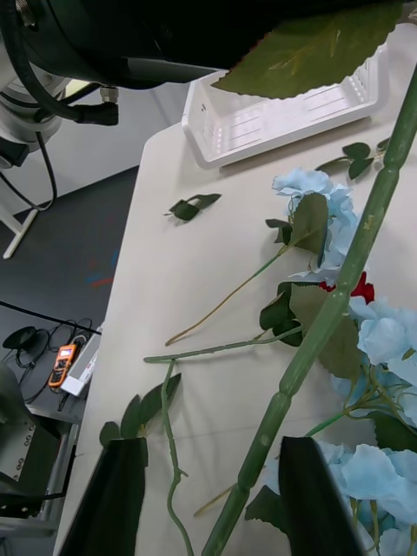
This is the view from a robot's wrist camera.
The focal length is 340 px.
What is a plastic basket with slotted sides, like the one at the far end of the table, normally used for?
Holding or storing items

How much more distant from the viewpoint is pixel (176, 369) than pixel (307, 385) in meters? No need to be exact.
About 0.08 m.

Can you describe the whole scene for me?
A robot's gripper is over a pale table scattered with artificial flowers, leaves and green stems, with a white basket at the far end. Most of the flowers are light blue, and a bit of red shows among them. To the left, cables and equipment, including an orange handheld device, can be seen beyond the table.

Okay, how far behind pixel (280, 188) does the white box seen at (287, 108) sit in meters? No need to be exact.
About 0.33 m.

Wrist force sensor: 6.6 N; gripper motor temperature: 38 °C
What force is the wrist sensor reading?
6.6 N

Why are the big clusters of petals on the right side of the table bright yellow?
They aren't yellow; the big clusters of petals on the right are light blue.

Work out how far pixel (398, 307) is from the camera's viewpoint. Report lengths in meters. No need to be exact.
About 0.38 m.

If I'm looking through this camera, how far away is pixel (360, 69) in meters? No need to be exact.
About 0.65 m.

